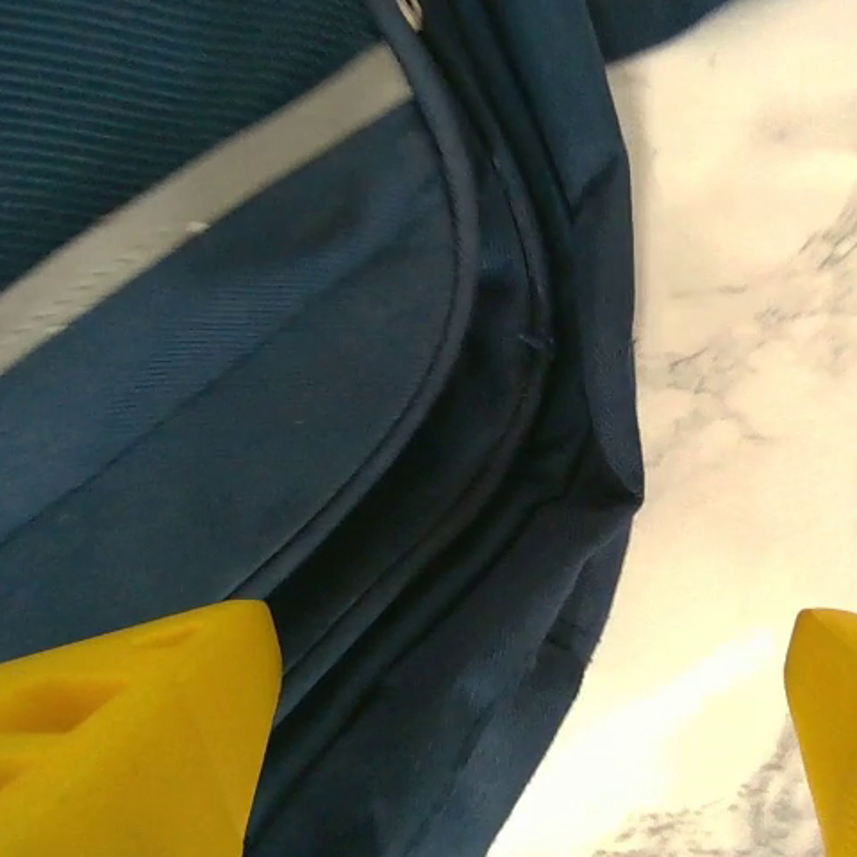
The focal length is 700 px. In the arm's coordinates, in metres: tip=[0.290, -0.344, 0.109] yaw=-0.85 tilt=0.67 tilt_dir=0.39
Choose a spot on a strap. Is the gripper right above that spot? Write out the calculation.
Strap: pixel (629, 25)
Going straight down, the gripper lands at: (445, 574)
Gap right in the picture ≈ 0.051 m
Gap up in the picture ≈ 0.164 m
Picture right, in the arm's axes = (cos(yaw), sin(yaw)) = (cos(-0.85), sin(-0.85)) = (0.660, -0.751)
Picture up, in the arm's axes = (-sin(yaw), cos(yaw)) = (0.751, 0.660)
Move = gap right × picture right + gap up × picture up = 0.051 × (0.660, -0.751) + 0.164 × (0.751, 0.660) = (0.157, 0.070) m
Target = tip + move = (0.290, -0.344) + (0.157, 0.070) = (0.447, -0.274) m
Distance to move = √(0.157² + 0.070²) = 0.172 m
Lined up (within 0.02 m)? 0.172 ≥ 0.02, so no
